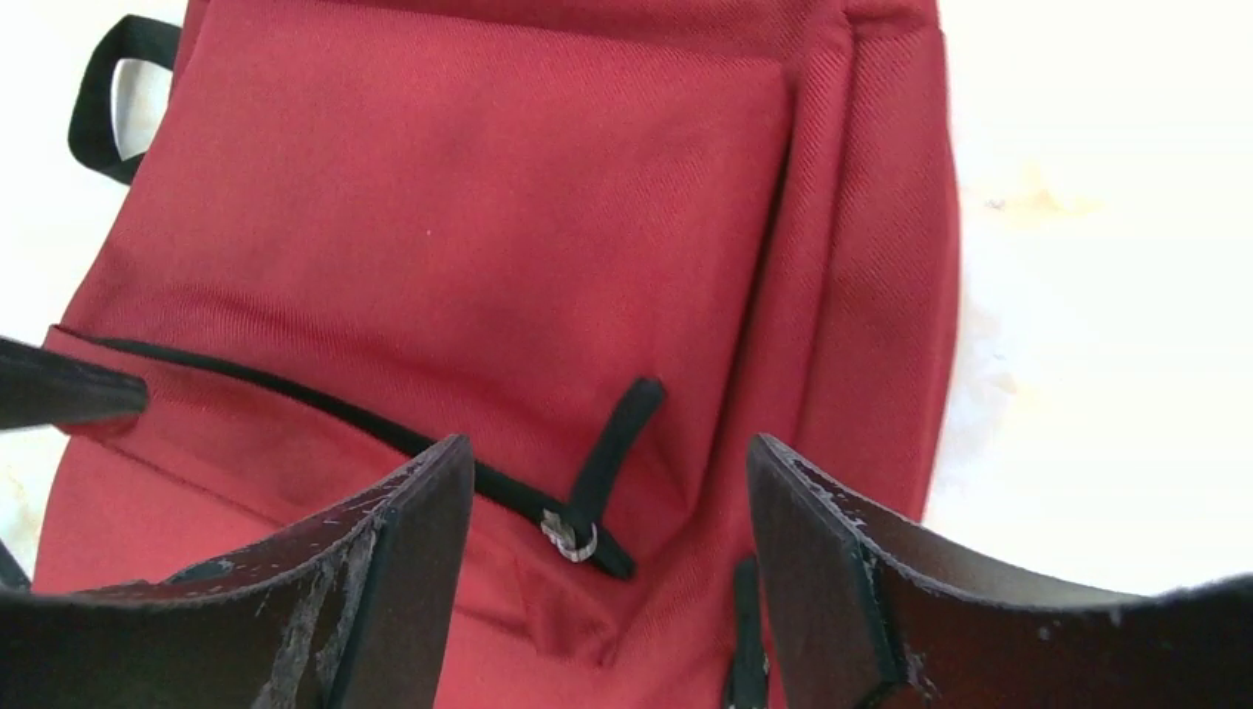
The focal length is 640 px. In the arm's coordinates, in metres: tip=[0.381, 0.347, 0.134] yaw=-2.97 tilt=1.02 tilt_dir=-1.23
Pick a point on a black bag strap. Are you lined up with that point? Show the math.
Black bag strap: pixel (141, 37)
Spot straight below the gripper: (646, 446)
Offset right in the picture ~ -0.304 m
Offset up in the picture ~ 0.224 m
Picture right, in the arm's axes = (cos(yaw), sin(yaw)) = (cos(-2.97), sin(-2.97)) = (-0.985, -0.171)
Picture up, in the arm's axes = (-sin(yaw), cos(yaw)) = (0.171, -0.985)
Move = offset right * picture right + offset up * picture up = -0.304 * (-0.985, -0.171) + 0.224 * (0.171, -0.985) = (0.338, -0.169) m
New position = tip + move = (0.381, 0.347) + (0.338, -0.169) = (0.719, 0.178) m
Distance to move = sqrt(0.338**2 + (-0.169)**2) = 0.378 m
Lined up (within 0.02 m)? 0.378 >= 0.02, so no
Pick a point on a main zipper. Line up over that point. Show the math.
Main zipper: pixel (568, 520)
Spot straight below the gripper: (646, 446)
Offset right in the picture ~ -0.019 m
Offset up in the picture ~ -0.020 m
Picture right, in the arm's axes = (cos(yaw), sin(yaw)) = (cos(-2.97), sin(-2.97)) = (-0.985, -0.171)
Picture up, in the arm's axes = (-sin(yaw), cos(yaw)) = (0.171, -0.985)
Move = offset right * picture right + offset up * picture up = -0.019 * (-0.985, -0.171) + (-0.020) * (0.171, -0.985) = (0.015, 0.023) m
New position = tip + move = (0.381, 0.347) + (0.015, 0.023) = (0.396, 0.370) m
Distance to move = sqrt(0.015**2 + 0.023**2) = 0.027 m
Lined up before the move (within 0.02 m)? 0.027 >= 0.02, so no
